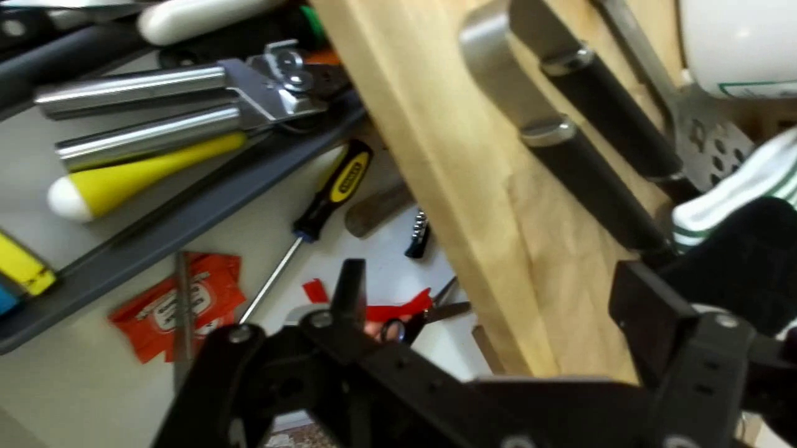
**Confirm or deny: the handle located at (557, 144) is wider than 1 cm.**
yes

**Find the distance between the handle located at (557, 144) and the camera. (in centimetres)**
23.4 cm

